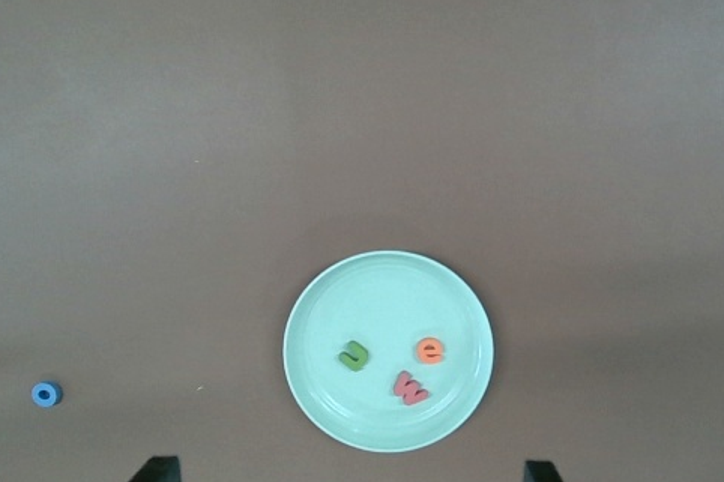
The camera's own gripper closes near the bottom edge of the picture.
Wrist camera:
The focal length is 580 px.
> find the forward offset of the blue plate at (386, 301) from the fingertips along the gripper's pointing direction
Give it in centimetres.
39.3
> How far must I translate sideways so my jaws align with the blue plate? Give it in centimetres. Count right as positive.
0.6
